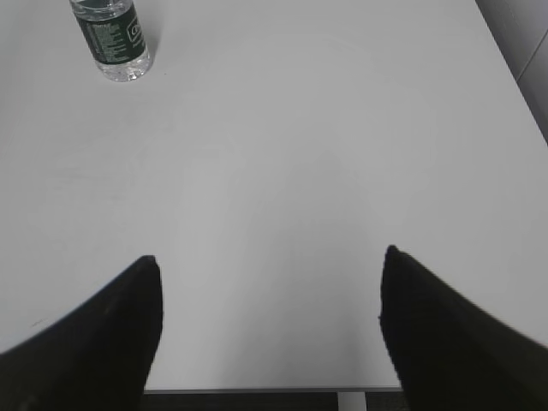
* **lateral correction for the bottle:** left: 16 cm
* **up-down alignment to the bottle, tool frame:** up: 3 cm
